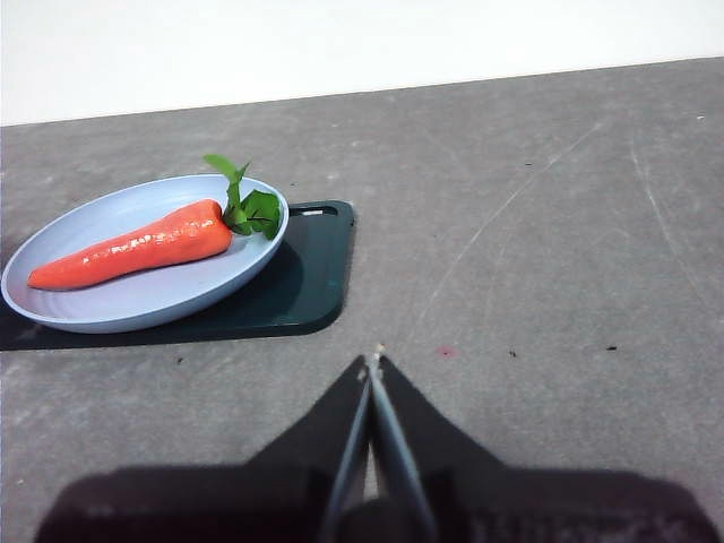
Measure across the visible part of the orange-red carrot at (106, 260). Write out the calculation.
Actual span ≈ 13.6 cm
Edge pixels: (31, 286), (223, 222)
Span in pixels = √((223 − 31)² + (286 − 222)²) = 202 px
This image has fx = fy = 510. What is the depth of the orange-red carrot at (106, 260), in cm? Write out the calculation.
Depth = focal length × actual span ÷ span in pixels = 510 × 13.6 ÷ 202 = 34.3 cm
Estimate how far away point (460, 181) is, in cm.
46.2
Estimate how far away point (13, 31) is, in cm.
69.9
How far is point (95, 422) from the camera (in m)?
0.28
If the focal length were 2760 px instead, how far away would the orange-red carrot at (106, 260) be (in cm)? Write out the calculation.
Depth = focal length × actual span ÷ span in pixels = 2760 × 13.6 ÷ 202 = 185.8 cm
